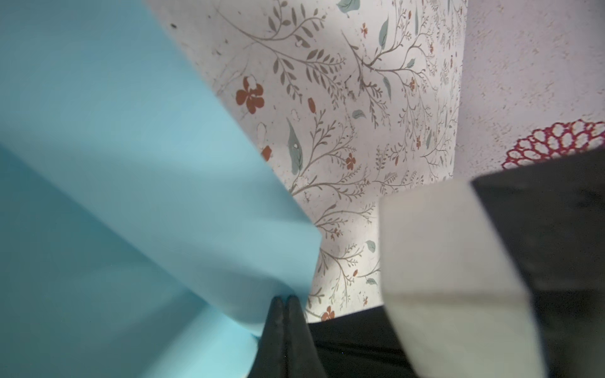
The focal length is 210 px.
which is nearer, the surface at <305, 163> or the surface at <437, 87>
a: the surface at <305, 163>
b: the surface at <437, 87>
a
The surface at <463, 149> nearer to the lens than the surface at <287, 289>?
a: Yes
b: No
b
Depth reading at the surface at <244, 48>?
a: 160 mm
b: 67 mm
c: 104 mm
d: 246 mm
c
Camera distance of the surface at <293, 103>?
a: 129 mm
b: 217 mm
a
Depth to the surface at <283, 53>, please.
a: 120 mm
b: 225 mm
a
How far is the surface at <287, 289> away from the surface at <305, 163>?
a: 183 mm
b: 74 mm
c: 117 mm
b
